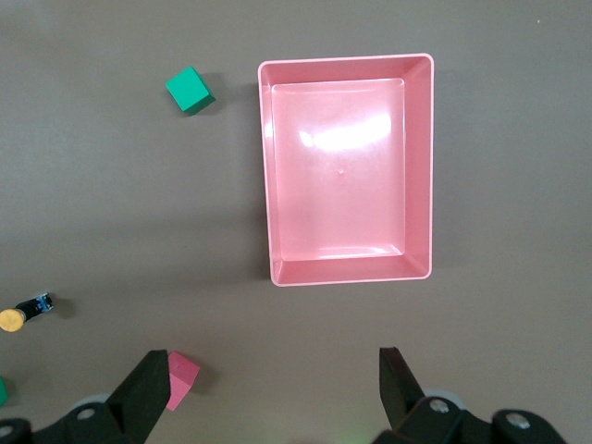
[request] Looking from the bottom of the picture upward, is the green cube at (188, 88) seen later than the pink cube at (183, 372)?
[reply] yes
[request] I want a half-size crop that includes the pink cube at (183, 372). Which half do I discard, left or right?
[reply] right
